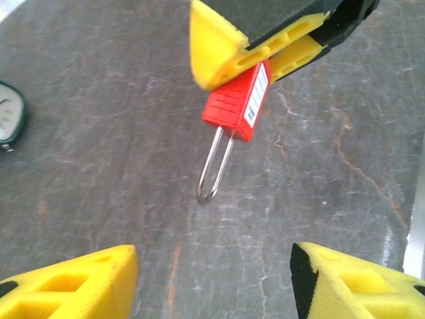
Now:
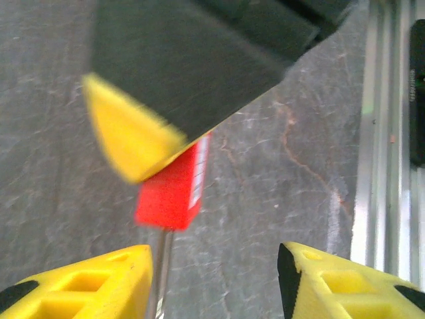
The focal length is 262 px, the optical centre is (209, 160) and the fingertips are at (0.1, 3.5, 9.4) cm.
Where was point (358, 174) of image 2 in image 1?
[418, 184]
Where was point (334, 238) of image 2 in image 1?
[385, 243]
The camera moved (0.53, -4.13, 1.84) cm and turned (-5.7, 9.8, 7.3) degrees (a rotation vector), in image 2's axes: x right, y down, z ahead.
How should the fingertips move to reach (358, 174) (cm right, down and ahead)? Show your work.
In image 1: (418, 184)
Lens distortion: small
Corrected for the turn = (418, 184) rotated by (5.7, -9.8, -7.3) degrees = (353, 136)
Disparity in y = 136 − 174 = -38 px
Pixels from centre = 136 − 160 = -24 px
Depth = (focal length × move down − pixels from centre × move ahead) ÷ disparity = (262 × (-4.13) − (-24) × 1.84) ÷ (-38) = (-1082.06 − (-44.16)) ÷ (-38) = -1037.9 ÷ (-38) = 27.3 cm
Right of the camera ≈ 15.7 cm
Down from the camera ≈ 1.5 cm
From the fingertips = (right, down, depth) − fingertips = (15.7, 1.5, 27.3) − (0.1, 3.5, 9.4) = (15.6, -2.0, 17.9) cm
Would the fingertips close on that exact spot? no
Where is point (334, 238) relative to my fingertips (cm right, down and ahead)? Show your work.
In image 1: (385, 243)
Lens distortion: small
Corrected for the turn = (385, 243) rotated by (5.7, -9.8, -7.3) degrees = (330, 191)
Disparity in y = 191 − 238 = -47 px
Pixels from centre = 191 − 160 = 31 px
Depth = (focal length × move down − pixels from centre × move ahead) ÷ disparity = (262 × (-4.13) − 31 × 1.84) ÷ (-47) = (-1082.06 − 57.04) ÷ (-47) = -1139.1 ÷ (-47) = 24.2 cm
Right of the camera = (x − centre x) × depth ÷ focal length = (334 − 209) × 24.2 ÷ 262 = 11.5 cm
Down from the camera = (y − centre y) × depth ÷ focal length = (238 − 160) × 24.2 ÷ 262 = 7.2 cm
From the fingertips = (right, down, depth) − fingertips = (11.5, 7.2, 24.2) − (0.1, 3.5, 9.4) = (11.4, 3.7, 14.8) cm
Would the fingertips close on that exact spot? no
